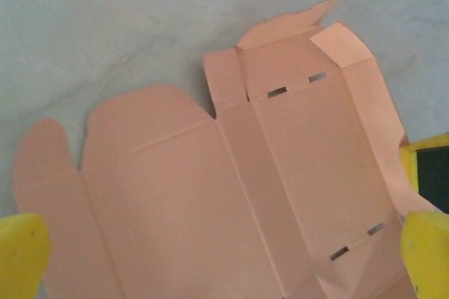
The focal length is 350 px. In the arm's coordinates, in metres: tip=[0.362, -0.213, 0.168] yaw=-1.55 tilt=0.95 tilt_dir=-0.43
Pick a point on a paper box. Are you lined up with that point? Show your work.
Paper box: at (298, 178)
Spot straight below the gripper: (94, 232)
Gap right in the picture ≈ 0.155 m
Gap up in the picture ≈ 0.042 m
Picture right, in the arm's axes = (cos(yaw), sin(yaw)) = (cos(-1.55), sin(-1.55)) = (0.021, -1.000)
Picture up, in the arm's axes = (-sin(yaw), cos(yaw)) = (1.000, 0.021)
Move = gap right · picture right + gap up · picture up = 0.155 · (0.021, -1.000) + 0.042 · (1.000, 0.021) = (0.045, -0.154) m
New position = tip + move = (0.362, -0.213) + (0.045, -0.154) = (0.407, -0.367) m
Length of the move = √(0.045² + (-0.154)²) = 0.160 m
Lined up (within 0.02 m)? 0.160 ≥ 0.02, so no
